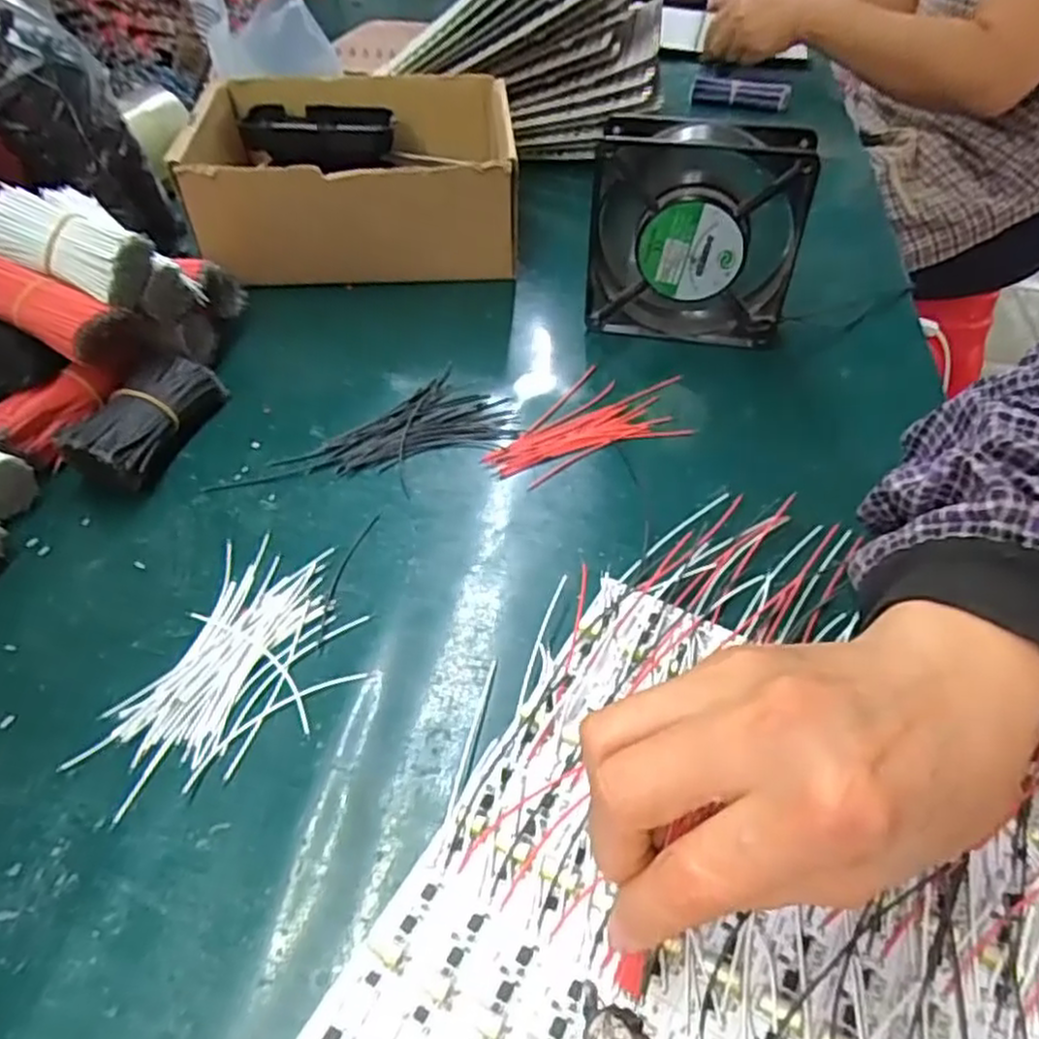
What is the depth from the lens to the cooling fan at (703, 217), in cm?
45.3
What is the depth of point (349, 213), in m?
0.52
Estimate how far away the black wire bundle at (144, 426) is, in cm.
39.9
